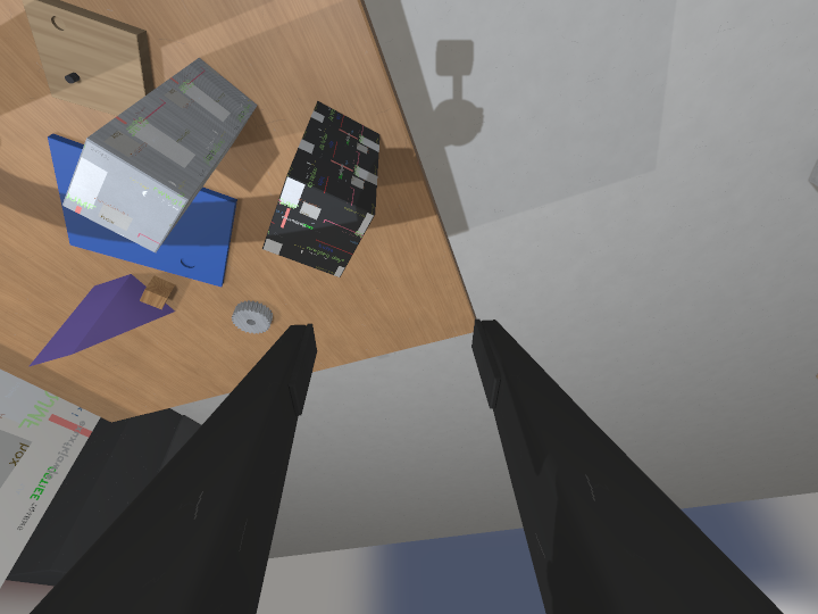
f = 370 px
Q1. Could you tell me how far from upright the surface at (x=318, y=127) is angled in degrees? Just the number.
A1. 0

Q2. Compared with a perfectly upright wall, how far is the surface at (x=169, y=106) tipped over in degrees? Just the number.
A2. 0

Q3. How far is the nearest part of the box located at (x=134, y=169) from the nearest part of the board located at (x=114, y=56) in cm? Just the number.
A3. 1.4

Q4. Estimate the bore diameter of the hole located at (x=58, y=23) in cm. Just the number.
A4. 0.8

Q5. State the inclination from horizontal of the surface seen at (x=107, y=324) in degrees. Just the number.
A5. 90

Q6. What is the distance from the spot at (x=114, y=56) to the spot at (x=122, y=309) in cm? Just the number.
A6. 27.3

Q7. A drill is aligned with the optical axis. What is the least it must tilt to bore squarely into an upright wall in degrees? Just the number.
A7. 44

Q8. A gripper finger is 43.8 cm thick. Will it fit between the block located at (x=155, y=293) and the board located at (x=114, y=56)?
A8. no

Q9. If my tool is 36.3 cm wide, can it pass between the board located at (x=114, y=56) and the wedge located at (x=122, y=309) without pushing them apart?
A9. no

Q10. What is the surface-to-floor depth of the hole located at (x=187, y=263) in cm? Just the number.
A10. 0.3

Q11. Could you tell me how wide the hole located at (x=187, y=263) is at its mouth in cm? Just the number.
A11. 1.6

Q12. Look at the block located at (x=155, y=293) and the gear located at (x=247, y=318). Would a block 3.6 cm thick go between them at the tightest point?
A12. yes

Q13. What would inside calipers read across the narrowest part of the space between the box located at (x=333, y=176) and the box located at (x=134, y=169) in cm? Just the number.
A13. 4.5

